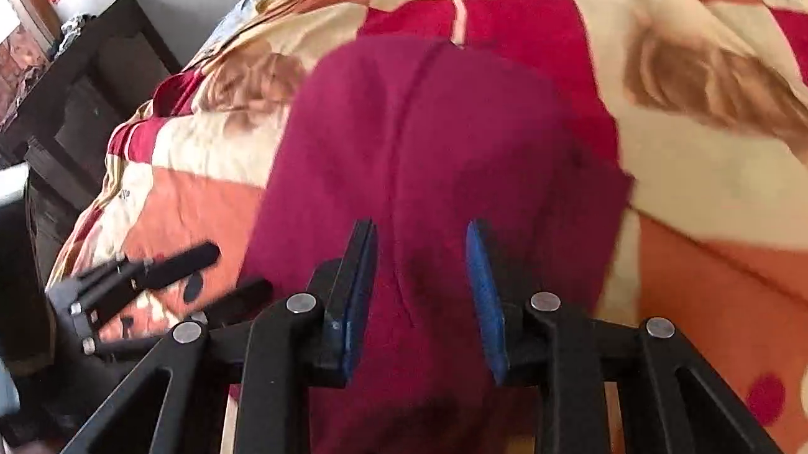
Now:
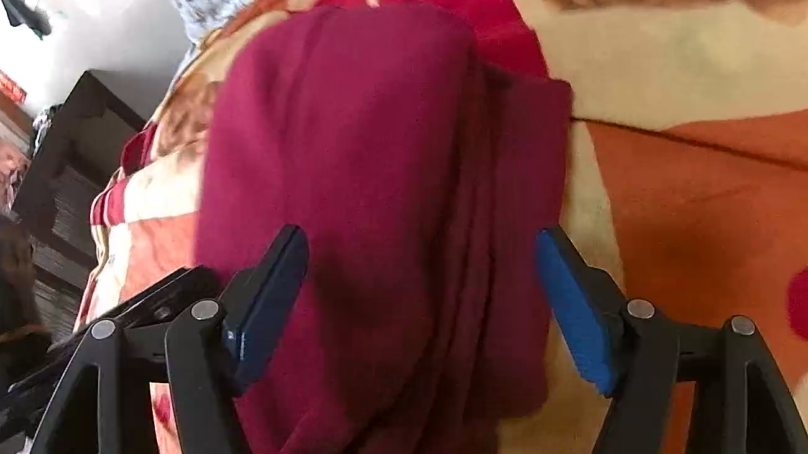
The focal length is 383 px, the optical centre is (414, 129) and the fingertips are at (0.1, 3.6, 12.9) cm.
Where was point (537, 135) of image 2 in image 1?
[597, 214]
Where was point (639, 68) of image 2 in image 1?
[689, 176]
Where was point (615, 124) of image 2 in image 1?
[660, 223]
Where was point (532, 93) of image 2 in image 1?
[600, 175]
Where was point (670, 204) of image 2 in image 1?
[684, 299]
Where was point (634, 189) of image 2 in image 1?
[661, 281]
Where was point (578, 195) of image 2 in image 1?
[616, 274]
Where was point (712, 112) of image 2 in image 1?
[738, 233]
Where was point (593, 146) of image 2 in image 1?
[639, 237]
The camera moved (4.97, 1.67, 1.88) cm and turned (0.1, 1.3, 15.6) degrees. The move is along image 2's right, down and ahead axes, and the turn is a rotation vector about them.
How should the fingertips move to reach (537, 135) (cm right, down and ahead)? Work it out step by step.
In image 1: (597, 214)
Lens distortion: too large to triangulate
Depth by eye ≈ 16.5 cm
Right of the camera ≈ 5.5 cm
Down from the camera ≈ 0.3 cm
From the fingertips = (right, down, depth) - fingertips = (5.5, 0.3, 16.5) - (0.1, 3.6, 12.9) = (5.4, -3.3, 3.6) cm
Between the fingers? no
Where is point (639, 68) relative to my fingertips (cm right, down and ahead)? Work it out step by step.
In image 1: (689, 176)
Lens distortion: too large to triangulate
Depth by eye ≈ 16.7 cm
Right of the camera ≈ 11.3 cm
Down from the camera ≈ -3.1 cm
From the fingertips = (right, down, depth) - fingertips = (11.3, -3.1, 16.7) - (0.1, 3.6, 12.9) = (11.2, -6.7, 3.8) cm
Between the fingers? no
